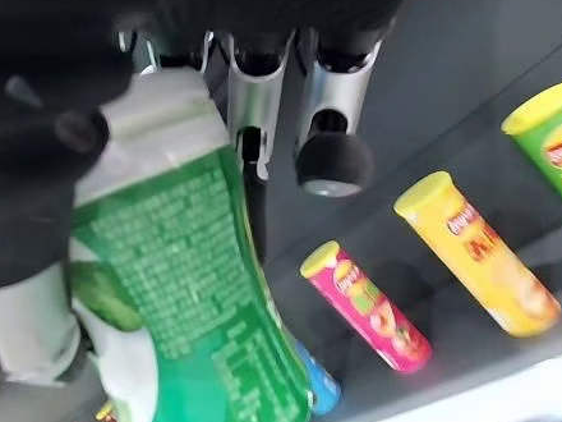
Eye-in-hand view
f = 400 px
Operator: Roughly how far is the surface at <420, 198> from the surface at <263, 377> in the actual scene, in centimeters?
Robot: 31.6
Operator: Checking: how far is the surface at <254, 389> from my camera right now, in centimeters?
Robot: 9.4
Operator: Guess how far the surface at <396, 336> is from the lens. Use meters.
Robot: 0.457
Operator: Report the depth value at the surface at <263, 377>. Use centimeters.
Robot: 9.5
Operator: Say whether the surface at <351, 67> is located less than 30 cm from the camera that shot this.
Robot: yes
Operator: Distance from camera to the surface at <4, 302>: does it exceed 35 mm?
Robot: yes
